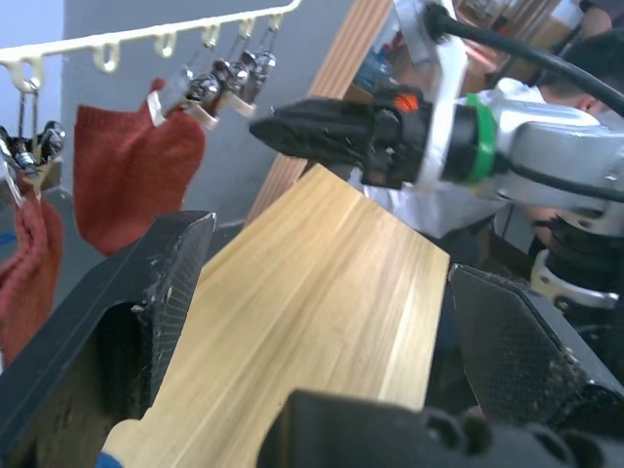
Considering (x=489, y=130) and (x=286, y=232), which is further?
(x=286, y=232)

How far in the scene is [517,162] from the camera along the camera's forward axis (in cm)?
23.2

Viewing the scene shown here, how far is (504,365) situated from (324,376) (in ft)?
1.131

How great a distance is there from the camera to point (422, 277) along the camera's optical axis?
0.557m

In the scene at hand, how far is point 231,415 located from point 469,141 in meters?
0.304

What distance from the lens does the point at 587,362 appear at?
0.214ft

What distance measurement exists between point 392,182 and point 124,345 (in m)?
0.212

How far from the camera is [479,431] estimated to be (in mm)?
53

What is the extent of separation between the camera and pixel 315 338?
0.430 m

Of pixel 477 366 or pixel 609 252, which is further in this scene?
pixel 609 252

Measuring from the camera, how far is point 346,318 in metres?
0.461

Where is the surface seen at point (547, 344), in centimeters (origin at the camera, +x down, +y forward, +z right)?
(2.0, 7.0, 4.3)

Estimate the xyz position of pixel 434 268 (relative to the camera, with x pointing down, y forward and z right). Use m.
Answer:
(0.053, 0.575, 0.183)

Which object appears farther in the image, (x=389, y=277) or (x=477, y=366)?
(x=389, y=277)

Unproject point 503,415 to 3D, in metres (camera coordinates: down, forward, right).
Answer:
(0.038, 0.079, 0.040)

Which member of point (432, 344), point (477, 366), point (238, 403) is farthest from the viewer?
point (432, 344)

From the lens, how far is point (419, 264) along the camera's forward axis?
22.54 inches

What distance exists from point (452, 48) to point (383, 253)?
37.2cm

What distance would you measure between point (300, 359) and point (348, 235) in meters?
0.210

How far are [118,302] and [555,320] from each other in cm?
7.9

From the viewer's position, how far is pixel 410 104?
0.767 ft

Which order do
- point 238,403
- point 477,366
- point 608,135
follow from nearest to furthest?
point 477,366 < point 608,135 < point 238,403

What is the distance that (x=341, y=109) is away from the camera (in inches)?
9.66
